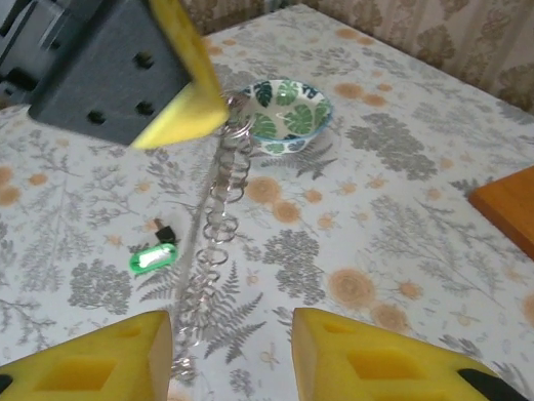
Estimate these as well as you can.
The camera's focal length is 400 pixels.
How close are the fingertips to the green-headed key at x=152, y=257, distance-wise? About 0.32 m.
